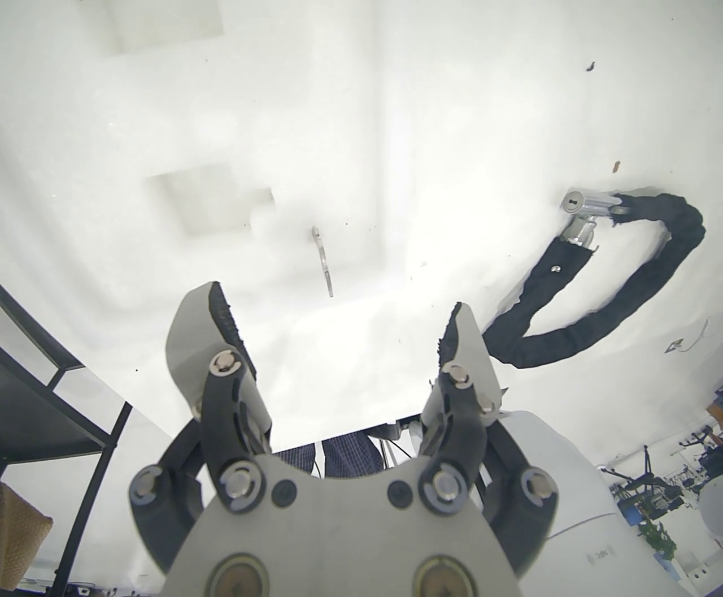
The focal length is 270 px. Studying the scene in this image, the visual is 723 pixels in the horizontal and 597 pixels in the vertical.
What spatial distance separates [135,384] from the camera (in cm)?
24.3

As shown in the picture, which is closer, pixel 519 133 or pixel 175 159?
pixel 175 159

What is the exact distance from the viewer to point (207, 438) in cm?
7.0

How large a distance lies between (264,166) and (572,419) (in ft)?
10.191

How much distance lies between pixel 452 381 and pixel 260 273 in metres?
0.154

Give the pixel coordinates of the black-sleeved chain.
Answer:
[649,272]

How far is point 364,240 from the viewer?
0.657 ft

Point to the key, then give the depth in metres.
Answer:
(323, 260), 0.202 metres

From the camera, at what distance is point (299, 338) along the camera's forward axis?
24.7 cm

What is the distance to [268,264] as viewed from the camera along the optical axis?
19.5 cm

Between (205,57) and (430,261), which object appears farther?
(430,261)

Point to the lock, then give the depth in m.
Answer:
(584, 205), 0.199 m

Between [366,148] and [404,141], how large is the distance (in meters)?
0.024

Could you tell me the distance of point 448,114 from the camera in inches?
6.31

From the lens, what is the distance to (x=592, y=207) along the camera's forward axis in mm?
203

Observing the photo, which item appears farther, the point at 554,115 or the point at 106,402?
the point at 106,402

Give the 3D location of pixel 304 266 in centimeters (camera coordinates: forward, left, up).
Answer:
(20.3, 3.1, 2.7)

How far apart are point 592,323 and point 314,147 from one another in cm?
35.9

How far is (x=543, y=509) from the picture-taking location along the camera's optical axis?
64mm

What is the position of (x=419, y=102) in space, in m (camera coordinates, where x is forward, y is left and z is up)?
(0.154, -0.043, 0.118)
